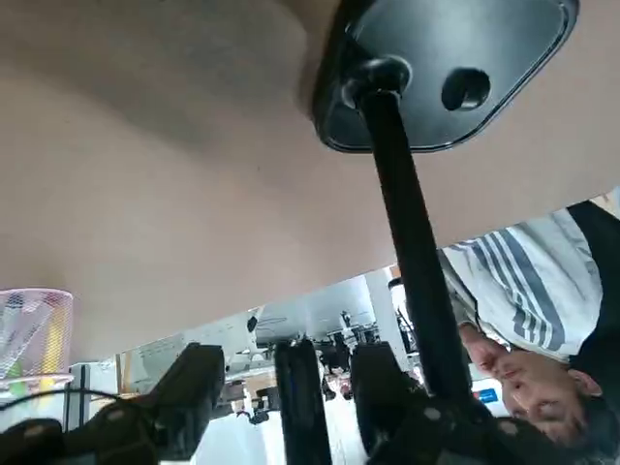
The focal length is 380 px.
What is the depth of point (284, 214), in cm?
36.4
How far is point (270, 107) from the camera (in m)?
0.23
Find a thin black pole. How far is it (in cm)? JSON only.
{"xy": [447, 375], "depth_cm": 14.9}
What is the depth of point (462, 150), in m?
0.32
